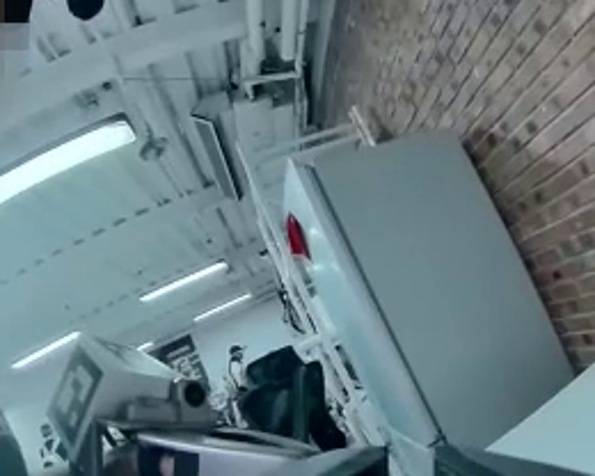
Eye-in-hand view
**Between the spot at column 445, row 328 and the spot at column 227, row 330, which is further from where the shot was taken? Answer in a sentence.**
In terms of distance to the camera, between the spot at column 227, row 330 and the spot at column 445, row 328 the larger belongs to the spot at column 227, row 330.

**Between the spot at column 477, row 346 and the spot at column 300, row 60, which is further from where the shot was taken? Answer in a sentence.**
In terms of distance to the camera, between the spot at column 300, row 60 and the spot at column 477, row 346 the larger belongs to the spot at column 300, row 60.

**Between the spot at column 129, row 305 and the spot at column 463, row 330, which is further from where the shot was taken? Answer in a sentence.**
In terms of distance to the camera, between the spot at column 463, row 330 and the spot at column 129, row 305 the larger belongs to the spot at column 129, row 305.

